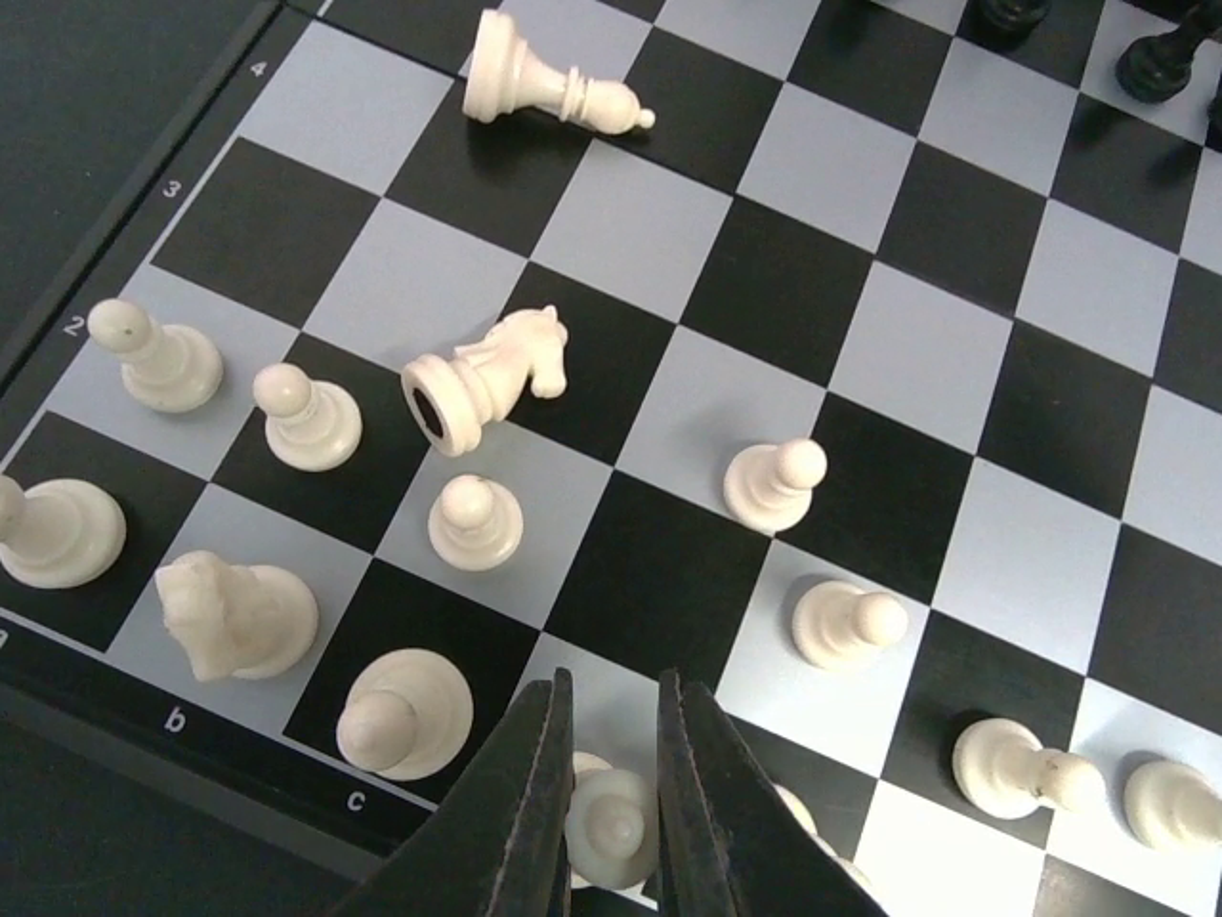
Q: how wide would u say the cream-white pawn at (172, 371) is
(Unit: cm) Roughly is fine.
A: 2
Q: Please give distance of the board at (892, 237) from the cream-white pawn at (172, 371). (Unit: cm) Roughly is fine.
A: 14
